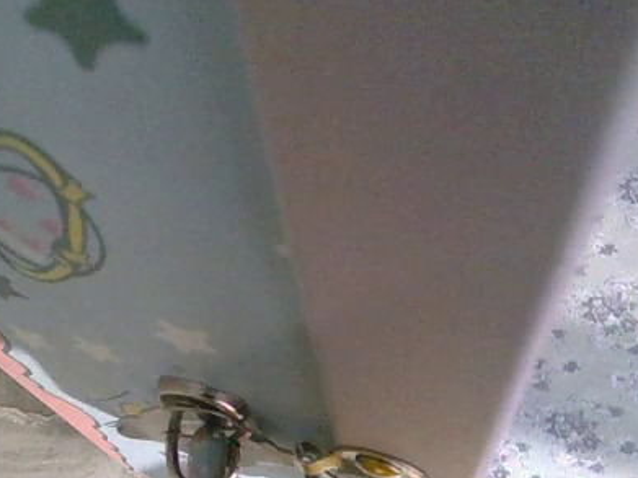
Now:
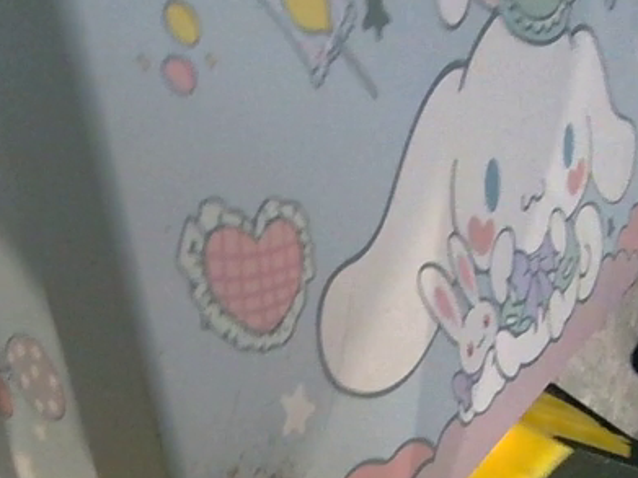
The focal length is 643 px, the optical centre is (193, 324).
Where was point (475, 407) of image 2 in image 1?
moved
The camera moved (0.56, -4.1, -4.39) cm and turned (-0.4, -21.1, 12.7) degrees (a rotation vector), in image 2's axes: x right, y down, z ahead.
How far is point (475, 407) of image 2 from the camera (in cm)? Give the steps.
Same point in image 1: it moved, so can't triangulate
Estimated depth ≈ 10.4 cm
